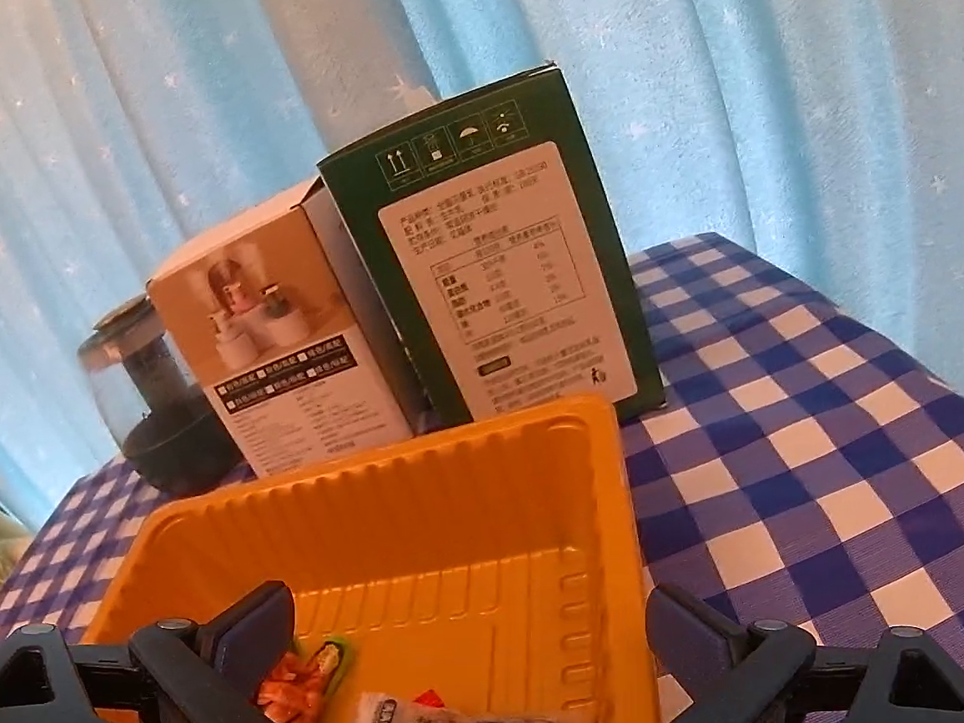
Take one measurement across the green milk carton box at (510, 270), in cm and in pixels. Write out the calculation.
True span ~ 12.5 cm
Edges: (388, 315), (618, 231)
Apparent span = sqrt((618 - 388)**2 + (315 - 231)**2) = 245 px
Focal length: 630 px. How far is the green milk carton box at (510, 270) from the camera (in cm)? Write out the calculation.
Depth = focal length * true span / apparent span = 630 * 12.5 / 245 = 32.1 cm
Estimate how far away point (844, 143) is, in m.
0.489
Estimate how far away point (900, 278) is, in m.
0.557
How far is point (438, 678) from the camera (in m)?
0.259
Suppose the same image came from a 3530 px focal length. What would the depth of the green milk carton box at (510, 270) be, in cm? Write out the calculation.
Depth = focal length * true span / apparent span = 3530 * 12.5 / 245 = 180.1 cm
